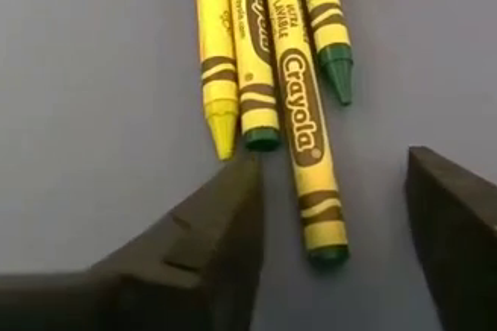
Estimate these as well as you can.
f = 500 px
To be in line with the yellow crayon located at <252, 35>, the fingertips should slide 0.02 metres left.
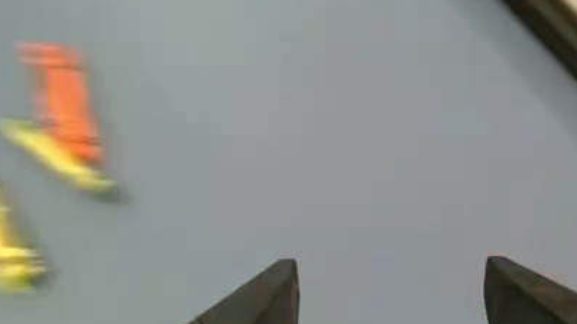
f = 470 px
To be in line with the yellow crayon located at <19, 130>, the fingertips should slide 0.21 metres left.
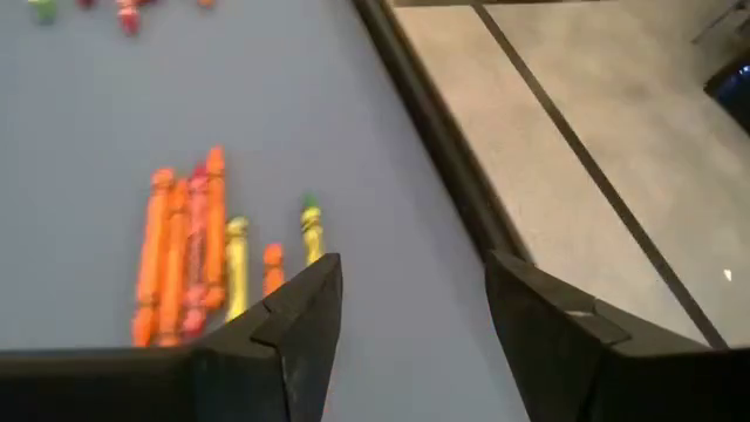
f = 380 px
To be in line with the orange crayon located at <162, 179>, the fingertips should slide 0.12 metres left.
